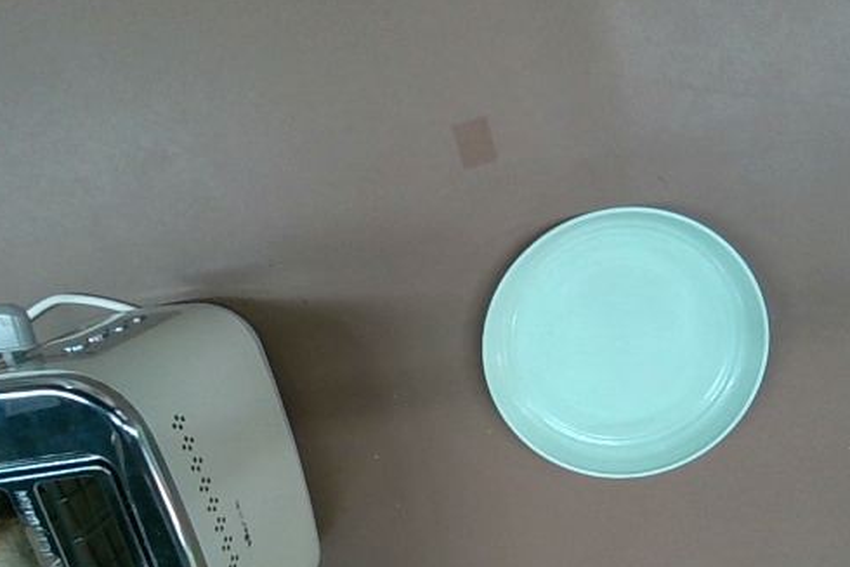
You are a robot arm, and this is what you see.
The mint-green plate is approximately 7.9 inches in width.
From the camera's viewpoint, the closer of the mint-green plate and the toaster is the toaster.
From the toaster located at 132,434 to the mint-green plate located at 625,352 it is 12.7 inches.
